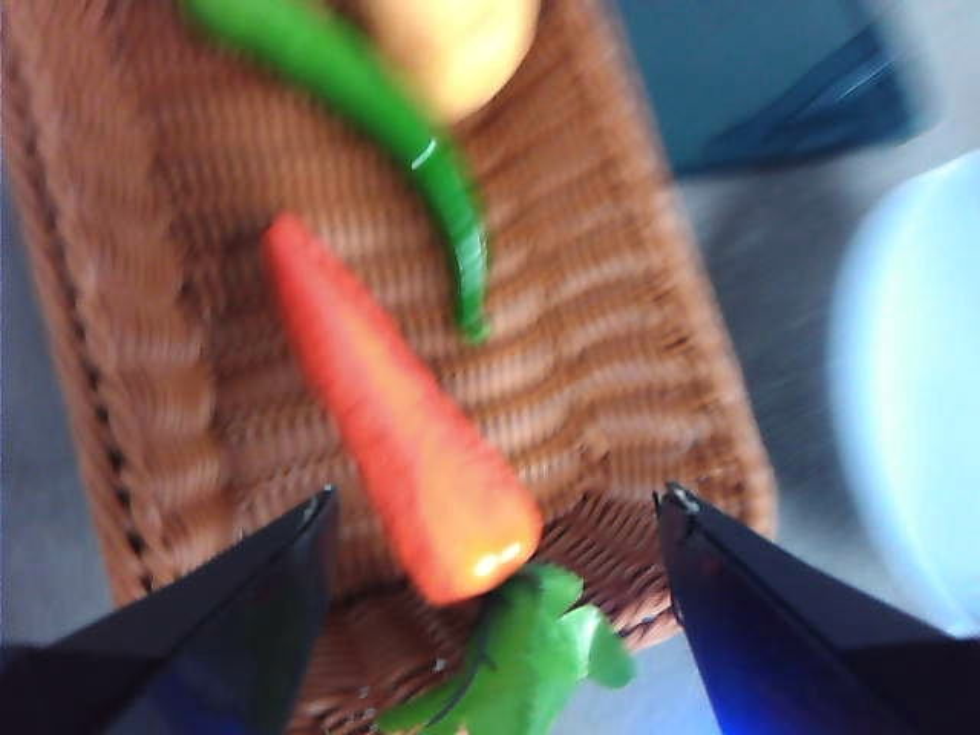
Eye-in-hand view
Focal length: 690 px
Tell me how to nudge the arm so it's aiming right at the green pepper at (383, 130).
Left by 4.2 cm / up by 6.4 cm.

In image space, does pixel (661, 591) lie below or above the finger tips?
Below.

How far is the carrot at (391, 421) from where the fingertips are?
7.7 cm.

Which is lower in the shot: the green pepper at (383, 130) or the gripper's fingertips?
The gripper's fingertips.

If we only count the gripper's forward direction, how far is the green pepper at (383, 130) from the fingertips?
14.5 cm.

